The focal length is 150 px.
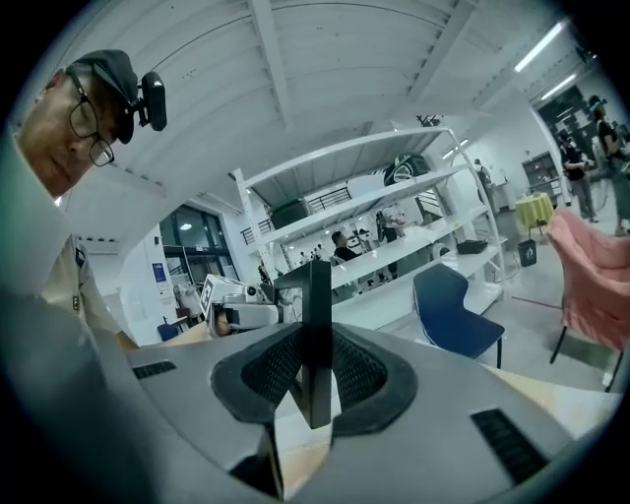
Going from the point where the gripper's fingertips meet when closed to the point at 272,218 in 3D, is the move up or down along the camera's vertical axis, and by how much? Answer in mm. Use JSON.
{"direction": "up", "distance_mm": 287}

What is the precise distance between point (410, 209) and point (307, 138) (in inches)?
133.42

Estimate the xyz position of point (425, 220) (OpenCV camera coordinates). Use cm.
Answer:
(243.9, -65.3, 285.6)

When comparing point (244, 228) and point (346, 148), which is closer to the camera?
point (346, 148)

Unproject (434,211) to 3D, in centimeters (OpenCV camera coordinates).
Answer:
(402.6, -133.3, 420.5)

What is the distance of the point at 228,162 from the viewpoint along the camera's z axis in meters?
1.551

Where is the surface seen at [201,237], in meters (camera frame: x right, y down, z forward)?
(-4.453, -0.479, 4.883)

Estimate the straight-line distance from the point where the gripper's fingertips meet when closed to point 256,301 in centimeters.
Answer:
19.5

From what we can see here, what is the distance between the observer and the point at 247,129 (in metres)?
1.412

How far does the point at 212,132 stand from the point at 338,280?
2.031 metres

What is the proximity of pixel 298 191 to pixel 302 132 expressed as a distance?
2.916 ft

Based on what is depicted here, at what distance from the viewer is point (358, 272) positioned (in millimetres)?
910

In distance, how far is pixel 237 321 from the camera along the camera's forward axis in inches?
7.51

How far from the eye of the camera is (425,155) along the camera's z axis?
1.408 metres

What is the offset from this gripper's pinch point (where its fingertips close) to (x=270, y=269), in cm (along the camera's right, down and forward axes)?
(-28.8, 6.9, 80.9)

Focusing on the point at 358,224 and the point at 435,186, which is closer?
the point at 435,186

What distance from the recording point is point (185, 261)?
370.1 cm

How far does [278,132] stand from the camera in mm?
1535

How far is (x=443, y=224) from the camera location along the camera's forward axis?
41.48 inches

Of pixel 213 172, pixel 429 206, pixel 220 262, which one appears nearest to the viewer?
pixel 213 172

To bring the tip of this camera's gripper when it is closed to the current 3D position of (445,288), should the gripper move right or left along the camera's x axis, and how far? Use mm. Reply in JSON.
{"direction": "right", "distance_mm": 901}

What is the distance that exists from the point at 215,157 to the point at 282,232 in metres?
1.663

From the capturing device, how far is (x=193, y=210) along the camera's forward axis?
484.4 cm

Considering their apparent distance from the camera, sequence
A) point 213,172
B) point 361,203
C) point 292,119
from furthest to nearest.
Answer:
point 213,172, point 292,119, point 361,203

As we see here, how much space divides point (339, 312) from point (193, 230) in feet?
19.451

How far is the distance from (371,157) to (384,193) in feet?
1.816

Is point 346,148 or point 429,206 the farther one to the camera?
point 429,206
